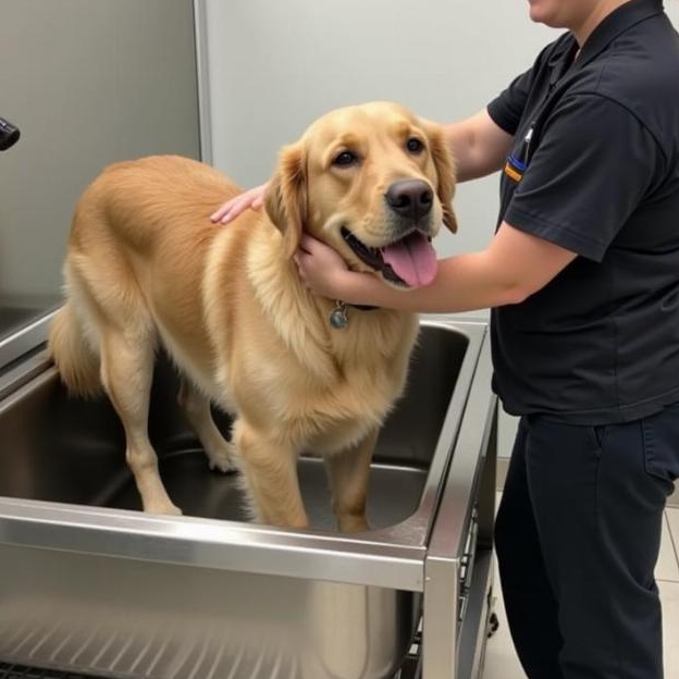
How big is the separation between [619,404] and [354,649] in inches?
18.6

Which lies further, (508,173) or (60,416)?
(60,416)

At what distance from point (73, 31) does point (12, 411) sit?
0.80 m

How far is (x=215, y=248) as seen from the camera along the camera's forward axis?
1.59m

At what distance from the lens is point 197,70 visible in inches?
98.8

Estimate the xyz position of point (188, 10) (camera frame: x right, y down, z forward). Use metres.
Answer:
(-0.39, -0.86, 2.43)

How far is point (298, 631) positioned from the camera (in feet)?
4.18

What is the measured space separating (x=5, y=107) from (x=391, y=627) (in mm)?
1141

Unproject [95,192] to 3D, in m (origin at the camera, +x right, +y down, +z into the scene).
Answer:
(-0.46, -0.28, 1.78)

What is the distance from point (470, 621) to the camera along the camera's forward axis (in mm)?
1704

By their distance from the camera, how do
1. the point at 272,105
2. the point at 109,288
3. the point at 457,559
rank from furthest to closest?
the point at 272,105
the point at 109,288
the point at 457,559

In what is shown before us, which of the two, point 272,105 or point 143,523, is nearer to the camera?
point 143,523

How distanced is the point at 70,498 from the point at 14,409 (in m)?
0.29

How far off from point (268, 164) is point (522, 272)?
5.07 feet

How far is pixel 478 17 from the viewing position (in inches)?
92.6

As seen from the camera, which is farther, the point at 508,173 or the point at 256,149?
the point at 256,149

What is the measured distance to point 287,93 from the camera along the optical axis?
8.26ft

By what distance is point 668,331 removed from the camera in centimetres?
126

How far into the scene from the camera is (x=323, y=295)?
1.34m

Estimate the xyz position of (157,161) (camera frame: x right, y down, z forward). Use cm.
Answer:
(-36, -35, 183)

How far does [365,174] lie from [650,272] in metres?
0.39

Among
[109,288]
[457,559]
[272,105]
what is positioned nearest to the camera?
[457,559]

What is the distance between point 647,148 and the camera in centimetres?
111
